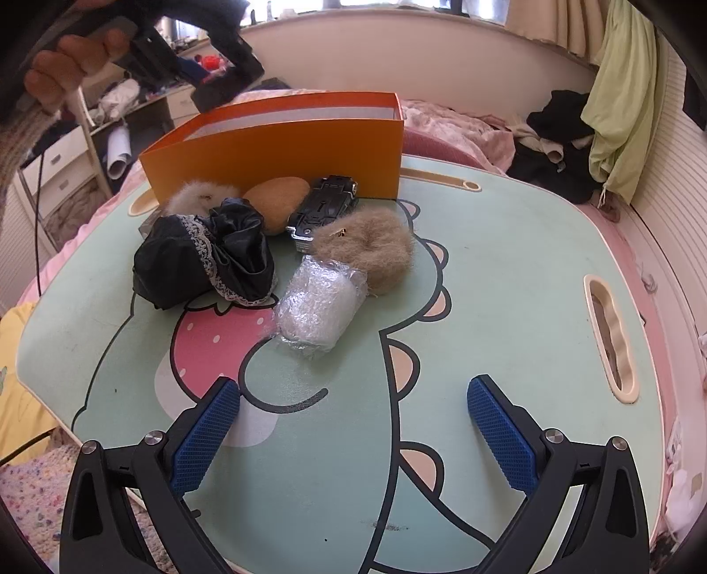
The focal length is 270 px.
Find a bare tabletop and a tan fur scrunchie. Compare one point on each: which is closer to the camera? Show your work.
Bare tabletop: at (507, 264), depth ~ 16.5 cm
Tan fur scrunchie: at (371, 251), depth ~ 13.2 cm
Depths: 13.2 < 16.5
Closer: tan fur scrunchie
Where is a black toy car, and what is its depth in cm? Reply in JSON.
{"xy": [324, 205], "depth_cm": 16.5}
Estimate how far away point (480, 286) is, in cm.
15.3
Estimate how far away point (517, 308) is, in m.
0.142
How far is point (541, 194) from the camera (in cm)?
23.3
